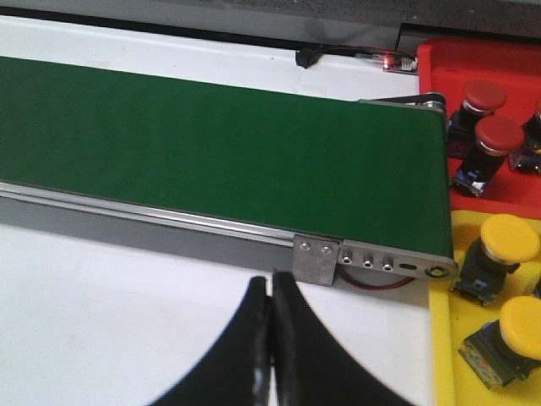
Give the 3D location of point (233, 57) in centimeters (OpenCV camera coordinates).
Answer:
(-4.5, -17.7, 54.4)

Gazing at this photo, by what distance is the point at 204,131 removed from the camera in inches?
14.23

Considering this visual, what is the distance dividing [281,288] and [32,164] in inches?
12.31

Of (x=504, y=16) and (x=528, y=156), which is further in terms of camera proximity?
(x=504, y=16)

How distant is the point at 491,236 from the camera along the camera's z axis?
28.5 cm

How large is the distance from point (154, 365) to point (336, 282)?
156mm

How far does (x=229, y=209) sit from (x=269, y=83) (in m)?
0.249

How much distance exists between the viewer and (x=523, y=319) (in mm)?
250

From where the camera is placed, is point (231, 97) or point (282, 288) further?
point (231, 97)

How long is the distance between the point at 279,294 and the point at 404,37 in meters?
0.494

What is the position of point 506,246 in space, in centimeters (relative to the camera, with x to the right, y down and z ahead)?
(15.9, 3.6, 28.0)

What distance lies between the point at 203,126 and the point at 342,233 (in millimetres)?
157

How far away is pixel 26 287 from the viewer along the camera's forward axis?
1.156 ft

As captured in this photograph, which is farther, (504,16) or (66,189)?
(504,16)

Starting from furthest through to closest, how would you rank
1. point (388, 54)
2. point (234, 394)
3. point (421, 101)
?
point (388, 54) → point (421, 101) → point (234, 394)

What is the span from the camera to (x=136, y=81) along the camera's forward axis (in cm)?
40.3

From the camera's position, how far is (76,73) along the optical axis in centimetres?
41.5

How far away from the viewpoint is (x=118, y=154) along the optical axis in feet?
1.139

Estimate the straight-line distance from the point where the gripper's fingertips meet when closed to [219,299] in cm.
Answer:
23.7

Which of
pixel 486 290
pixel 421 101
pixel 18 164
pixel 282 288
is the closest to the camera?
pixel 282 288

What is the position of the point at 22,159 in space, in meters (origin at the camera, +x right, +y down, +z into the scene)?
(-0.202, -0.028, 0.345)

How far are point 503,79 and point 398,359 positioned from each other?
14.69 inches

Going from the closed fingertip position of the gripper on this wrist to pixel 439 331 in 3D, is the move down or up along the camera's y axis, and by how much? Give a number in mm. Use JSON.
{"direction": "down", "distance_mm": 66}

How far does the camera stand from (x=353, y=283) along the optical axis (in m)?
0.345

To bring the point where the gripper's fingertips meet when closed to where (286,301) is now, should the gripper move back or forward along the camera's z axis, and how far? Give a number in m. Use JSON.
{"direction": "back", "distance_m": 0.022}

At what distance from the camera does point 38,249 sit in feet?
1.229

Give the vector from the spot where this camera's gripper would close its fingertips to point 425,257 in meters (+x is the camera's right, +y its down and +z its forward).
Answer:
(0.104, 0.012, 0.168)
